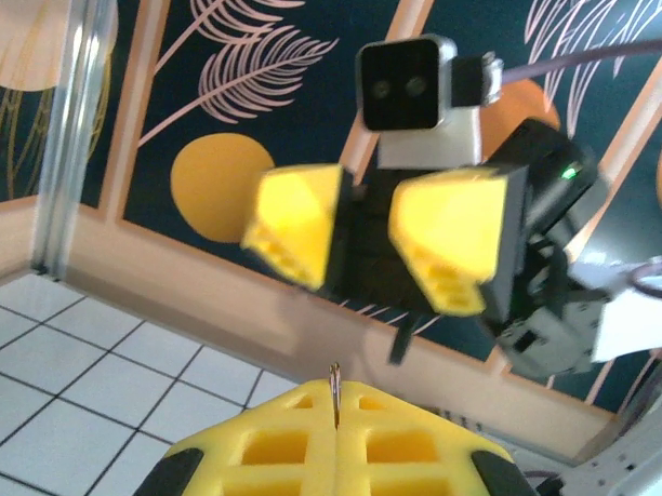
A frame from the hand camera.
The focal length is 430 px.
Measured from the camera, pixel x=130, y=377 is 54.9 cm away.
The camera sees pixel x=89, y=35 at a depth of 61.2 cm.
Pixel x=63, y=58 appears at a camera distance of 61.3 cm.
